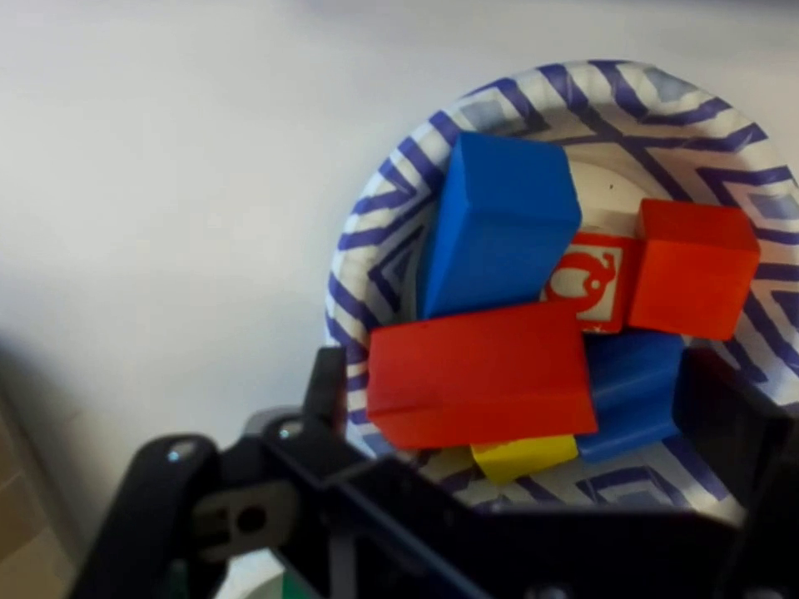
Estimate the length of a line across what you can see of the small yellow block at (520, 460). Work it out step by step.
Real size ≈ 3.1 cm
Opposite edges: (478, 465), (576, 454)
Size in pixels = √((576 − 478)² + (465 − 454)²) = 99 px
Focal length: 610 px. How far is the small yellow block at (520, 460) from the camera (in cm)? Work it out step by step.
Depth = focal length × real size ÷ size in pixels = 610 × 3.1 ÷ 99 = 19.1 cm
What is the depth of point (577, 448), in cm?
19.2
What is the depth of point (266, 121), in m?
0.199
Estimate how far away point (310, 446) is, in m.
0.110
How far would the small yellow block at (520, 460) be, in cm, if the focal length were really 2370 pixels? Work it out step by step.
Depth = focal length × real size ÷ size in pixels = 2370 × 3.1 ÷ 99 = 74.2 cm
